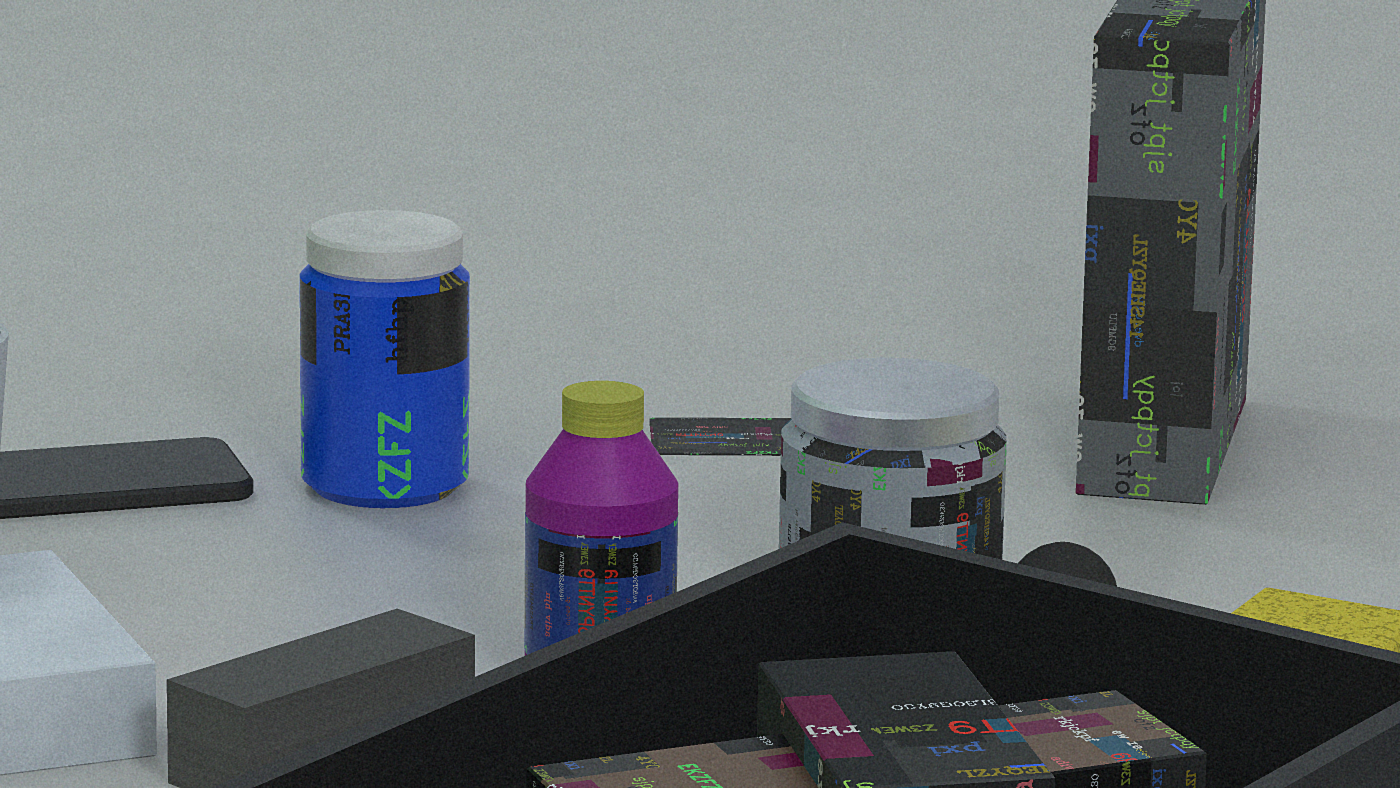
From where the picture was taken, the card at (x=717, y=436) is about two hundred fourteen centimetres away.
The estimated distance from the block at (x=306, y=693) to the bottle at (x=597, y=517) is fourteen centimetres.
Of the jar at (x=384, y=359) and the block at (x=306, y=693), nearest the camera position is the block.
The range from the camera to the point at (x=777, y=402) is two hundred twenty centimetres.
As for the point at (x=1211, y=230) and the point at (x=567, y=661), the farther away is the point at (x=1211, y=230).
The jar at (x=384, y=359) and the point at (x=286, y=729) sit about thirty-three centimetres from each other.
